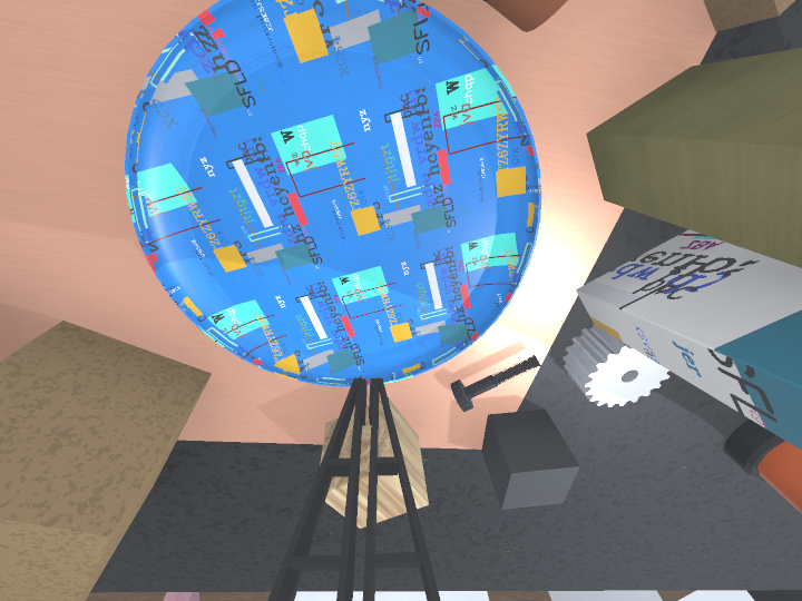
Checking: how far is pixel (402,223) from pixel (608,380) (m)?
0.151 m
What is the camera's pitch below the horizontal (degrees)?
59 deg
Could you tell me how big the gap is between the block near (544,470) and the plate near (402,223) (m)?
0.077 m
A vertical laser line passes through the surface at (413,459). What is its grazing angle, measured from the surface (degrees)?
0 deg
